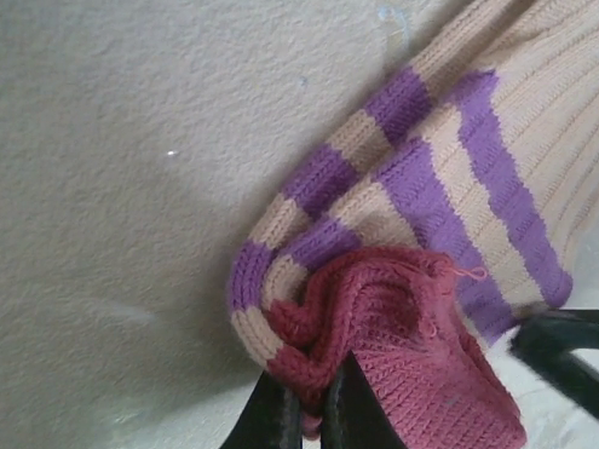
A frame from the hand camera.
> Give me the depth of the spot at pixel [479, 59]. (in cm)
9.4cm
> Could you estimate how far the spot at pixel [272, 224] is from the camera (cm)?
8.2cm
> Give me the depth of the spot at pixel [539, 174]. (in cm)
11.6cm
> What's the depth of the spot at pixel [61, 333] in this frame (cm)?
7.3cm
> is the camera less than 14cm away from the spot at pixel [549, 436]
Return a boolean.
False
